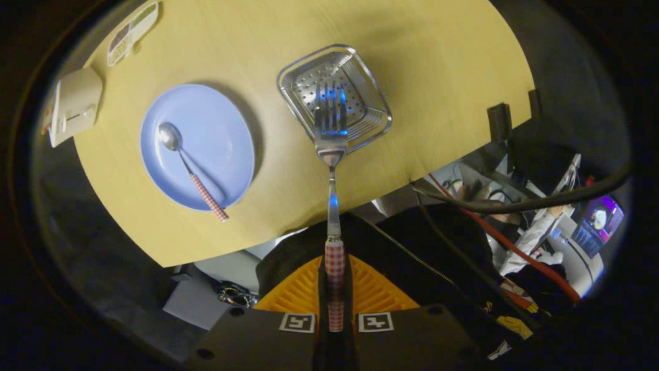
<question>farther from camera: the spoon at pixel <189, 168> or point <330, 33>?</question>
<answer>the spoon at pixel <189, 168></answer>
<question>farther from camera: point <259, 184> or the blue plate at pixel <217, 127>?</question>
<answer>point <259, 184></answer>
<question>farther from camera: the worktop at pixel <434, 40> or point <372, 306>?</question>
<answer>the worktop at pixel <434, 40></answer>
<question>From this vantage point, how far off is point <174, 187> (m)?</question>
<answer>0.27 m</answer>
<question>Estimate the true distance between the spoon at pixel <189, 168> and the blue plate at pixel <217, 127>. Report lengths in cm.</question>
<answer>9 cm</answer>
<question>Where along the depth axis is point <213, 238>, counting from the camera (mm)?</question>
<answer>341 mm</answer>
